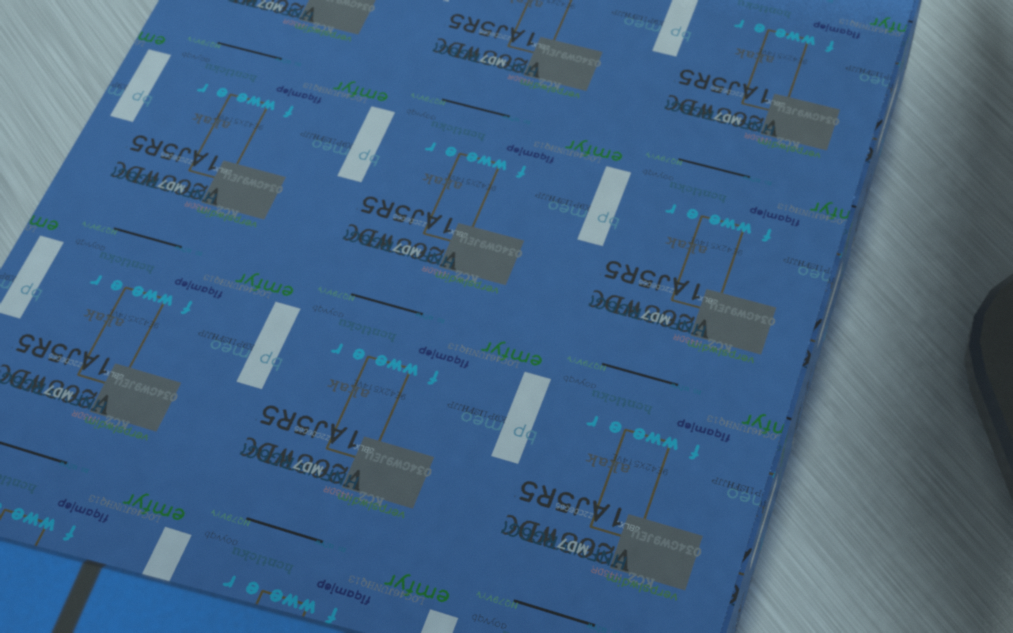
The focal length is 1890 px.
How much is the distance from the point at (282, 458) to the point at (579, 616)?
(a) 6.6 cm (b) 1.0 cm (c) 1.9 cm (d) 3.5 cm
a
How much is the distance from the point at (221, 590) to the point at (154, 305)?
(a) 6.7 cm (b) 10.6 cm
a
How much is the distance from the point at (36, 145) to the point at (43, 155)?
0.4 cm
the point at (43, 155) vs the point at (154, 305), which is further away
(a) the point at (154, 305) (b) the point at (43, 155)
b
